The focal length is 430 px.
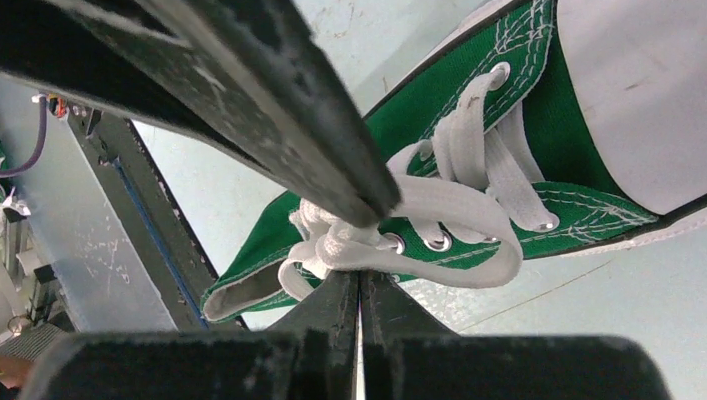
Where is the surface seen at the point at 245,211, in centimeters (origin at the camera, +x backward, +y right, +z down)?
(-31.7, -7.9, 0.8)

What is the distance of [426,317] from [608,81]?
0.264ft

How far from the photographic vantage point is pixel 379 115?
177 mm

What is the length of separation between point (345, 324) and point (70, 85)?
0.06 m

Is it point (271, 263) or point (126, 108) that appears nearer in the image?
point (126, 108)

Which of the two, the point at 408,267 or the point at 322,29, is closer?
the point at 408,267

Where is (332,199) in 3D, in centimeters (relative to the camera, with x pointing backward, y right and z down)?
(-6.2, -0.3, 0.0)

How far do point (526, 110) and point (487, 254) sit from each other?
0.05 m

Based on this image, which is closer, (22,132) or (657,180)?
(657,180)

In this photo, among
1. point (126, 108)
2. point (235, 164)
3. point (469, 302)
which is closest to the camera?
point (126, 108)

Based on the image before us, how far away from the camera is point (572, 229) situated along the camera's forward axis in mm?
130

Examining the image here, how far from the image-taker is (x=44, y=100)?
0.51 m

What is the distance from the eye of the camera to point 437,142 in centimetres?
13.8

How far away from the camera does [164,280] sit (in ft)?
1.45

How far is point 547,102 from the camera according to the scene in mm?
124

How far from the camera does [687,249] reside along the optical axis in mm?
147

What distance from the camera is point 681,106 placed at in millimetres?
104

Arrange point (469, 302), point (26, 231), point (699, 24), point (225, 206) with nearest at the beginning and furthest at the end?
1. point (699, 24)
2. point (469, 302)
3. point (225, 206)
4. point (26, 231)

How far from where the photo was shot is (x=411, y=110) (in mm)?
165

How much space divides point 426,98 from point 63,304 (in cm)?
85.4

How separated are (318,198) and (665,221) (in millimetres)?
108

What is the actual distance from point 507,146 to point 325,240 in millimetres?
62

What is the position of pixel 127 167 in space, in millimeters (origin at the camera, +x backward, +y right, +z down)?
(-425, -222, -32)
